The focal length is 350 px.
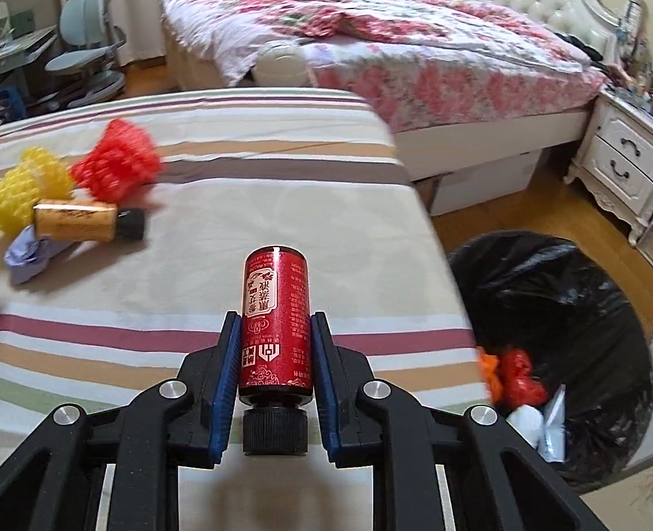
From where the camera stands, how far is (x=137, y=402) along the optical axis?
0.068 metres

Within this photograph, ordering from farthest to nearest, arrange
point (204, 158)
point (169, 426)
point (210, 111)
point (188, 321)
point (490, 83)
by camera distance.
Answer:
1. point (490, 83)
2. point (210, 111)
3. point (204, 158)
4. point (188, 321)
5. point (169, 426)

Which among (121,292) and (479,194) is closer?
(121,292)

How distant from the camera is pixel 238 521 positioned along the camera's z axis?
4.09 inches

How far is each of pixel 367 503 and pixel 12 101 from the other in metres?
2.137

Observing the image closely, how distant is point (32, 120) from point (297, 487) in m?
0.501

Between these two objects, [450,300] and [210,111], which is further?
[210,111]

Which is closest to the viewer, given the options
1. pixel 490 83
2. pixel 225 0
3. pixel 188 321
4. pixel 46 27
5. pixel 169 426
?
pixel 169 426

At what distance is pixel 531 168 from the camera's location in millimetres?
1284

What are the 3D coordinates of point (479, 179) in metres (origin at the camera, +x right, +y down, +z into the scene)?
(0.555, -0.292, 1.148)

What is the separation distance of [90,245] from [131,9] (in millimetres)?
2708

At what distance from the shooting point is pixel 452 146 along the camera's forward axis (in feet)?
2.942

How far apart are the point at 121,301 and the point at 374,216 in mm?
160

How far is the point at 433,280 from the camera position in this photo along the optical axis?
19.5 centimetres

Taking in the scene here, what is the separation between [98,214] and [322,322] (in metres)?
0.141

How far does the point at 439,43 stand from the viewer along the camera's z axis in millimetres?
690

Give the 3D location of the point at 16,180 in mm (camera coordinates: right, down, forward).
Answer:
(-199, -52, 157)

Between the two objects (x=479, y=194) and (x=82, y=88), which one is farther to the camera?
(x=82, y=88)

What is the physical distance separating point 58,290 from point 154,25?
276.6cm

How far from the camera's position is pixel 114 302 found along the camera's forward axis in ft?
0.521

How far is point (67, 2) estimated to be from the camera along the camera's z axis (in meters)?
1.323

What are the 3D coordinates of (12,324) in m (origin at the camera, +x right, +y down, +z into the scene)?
(-0.172, 0.038, 0.136)

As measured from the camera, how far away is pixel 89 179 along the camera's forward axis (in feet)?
0.561
